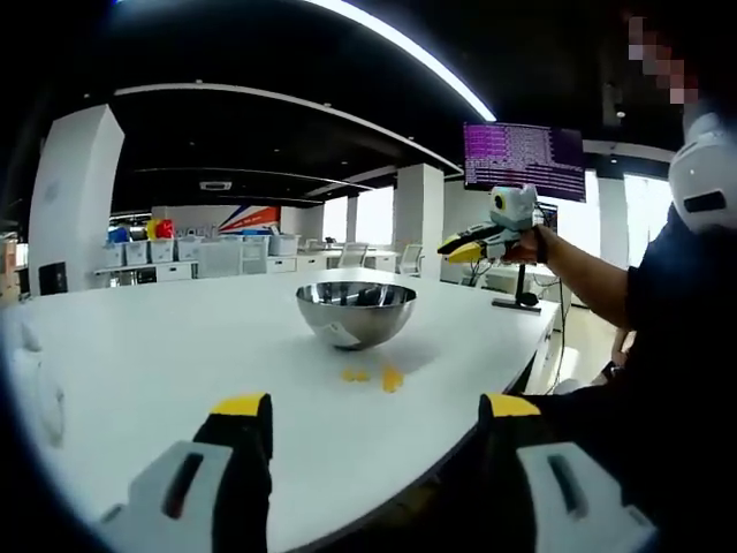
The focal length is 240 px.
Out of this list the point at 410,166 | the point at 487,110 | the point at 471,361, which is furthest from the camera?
the point at 410,166

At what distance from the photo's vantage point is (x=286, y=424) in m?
0.196

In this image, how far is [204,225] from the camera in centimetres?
581.1

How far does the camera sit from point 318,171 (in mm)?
5155

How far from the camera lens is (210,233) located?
19.376 feet

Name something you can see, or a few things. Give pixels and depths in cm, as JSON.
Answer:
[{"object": "white counter", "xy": [173, 345], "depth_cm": 30.4}, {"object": "stainless steel bowl", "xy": [355, 311], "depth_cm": 30.9}, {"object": "QQ candy", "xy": [389, 377], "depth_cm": 30.0}]

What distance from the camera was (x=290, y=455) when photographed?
0.513ft

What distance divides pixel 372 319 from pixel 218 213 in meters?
7.471

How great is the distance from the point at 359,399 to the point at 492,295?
29.15 inches

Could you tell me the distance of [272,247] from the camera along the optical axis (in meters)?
2.576

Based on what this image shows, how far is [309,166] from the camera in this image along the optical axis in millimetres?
4826

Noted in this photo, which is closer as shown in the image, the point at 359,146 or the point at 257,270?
the point at 257,270

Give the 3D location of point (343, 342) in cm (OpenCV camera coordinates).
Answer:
(-4.7, 8.8, 33.9)

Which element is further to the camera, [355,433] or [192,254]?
[192,254]

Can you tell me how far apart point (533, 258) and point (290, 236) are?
104.01 inches

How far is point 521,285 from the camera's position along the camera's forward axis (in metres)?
1.064

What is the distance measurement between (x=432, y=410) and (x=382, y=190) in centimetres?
568.0

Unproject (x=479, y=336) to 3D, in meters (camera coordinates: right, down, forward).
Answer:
(0.205, 0.111, 0.445)
